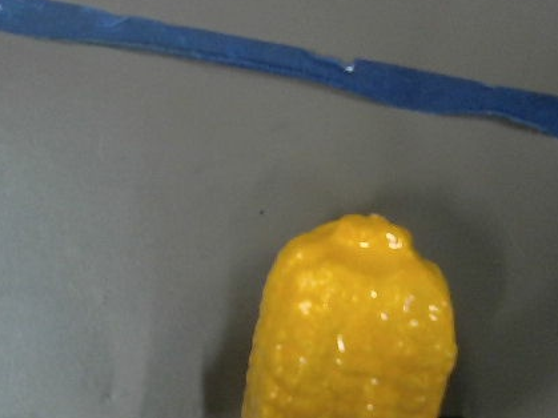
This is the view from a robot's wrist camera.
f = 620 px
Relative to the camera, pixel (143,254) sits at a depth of 157 millimetres.
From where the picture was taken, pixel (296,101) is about 153 millimetres away.
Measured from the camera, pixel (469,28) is 152 millimetres away.
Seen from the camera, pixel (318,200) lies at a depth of 156 millimetres.
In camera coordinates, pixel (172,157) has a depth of 154 millimetres.
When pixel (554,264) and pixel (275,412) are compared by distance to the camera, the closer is pixel (275,412).
